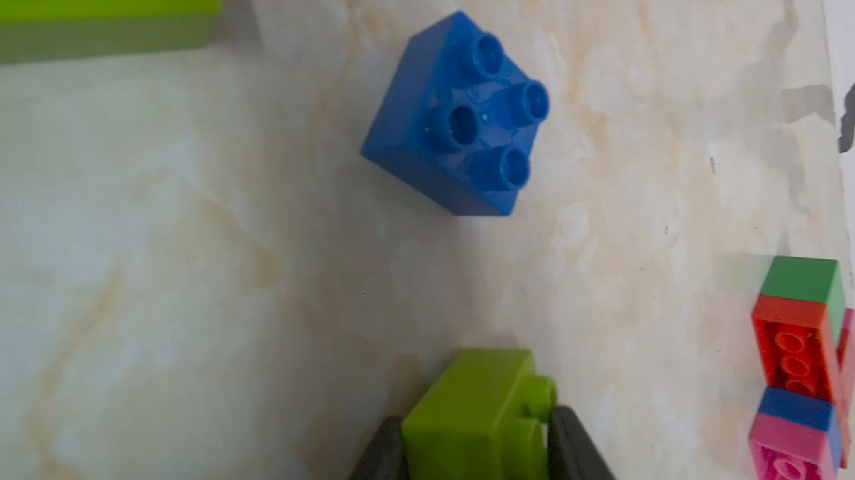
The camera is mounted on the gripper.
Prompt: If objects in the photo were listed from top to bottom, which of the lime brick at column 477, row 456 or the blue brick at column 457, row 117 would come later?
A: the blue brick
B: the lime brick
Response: B

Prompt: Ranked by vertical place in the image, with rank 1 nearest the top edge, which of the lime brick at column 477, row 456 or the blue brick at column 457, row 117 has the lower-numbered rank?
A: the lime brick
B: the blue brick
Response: B

